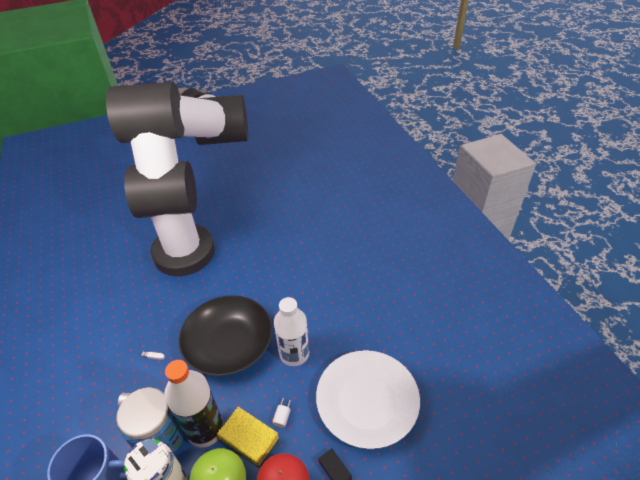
Less than 200 cm from the camera: is that where the bottle at [291, 333] is? Answer yes or no. Answer: Yes.
The jar at [148, 419] — depth? Report lengths in cm. No need to be exact. Answer: 73
Distance of the charger at [281, 415] from the lens? Report lengths in cm. No need to be exact. Answer: 82
What's the distance to the sponge at [248, 436] from the camera position? Report lengths in cm. No need to be exact. Answer: 78
